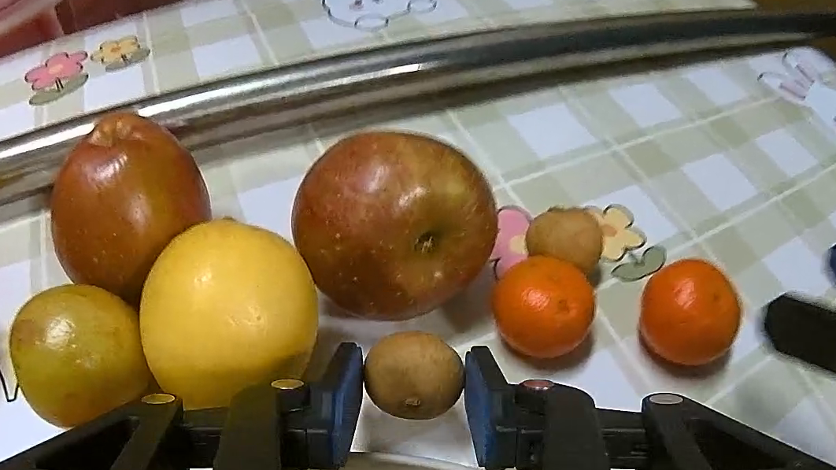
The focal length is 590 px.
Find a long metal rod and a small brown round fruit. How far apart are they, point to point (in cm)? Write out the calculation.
Long metal rod: at (342, 82), depth ≈ 24.8 cm
Small brown round fruit: at (413, 375), depth ≈ 13.3 cm
Difference across the image ≈ 9.9 cm
Depth difference = 24.8 − 13.3 = 11.5 cm
Straight-line distance = √(difference across the image² + depth difference²) = √(9.9² + 11.5²) = 15.2 cm
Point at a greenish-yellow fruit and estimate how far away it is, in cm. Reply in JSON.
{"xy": [79, 353], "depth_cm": 14.2}
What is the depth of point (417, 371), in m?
0.133
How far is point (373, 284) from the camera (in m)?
0.170
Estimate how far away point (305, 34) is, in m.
0.314
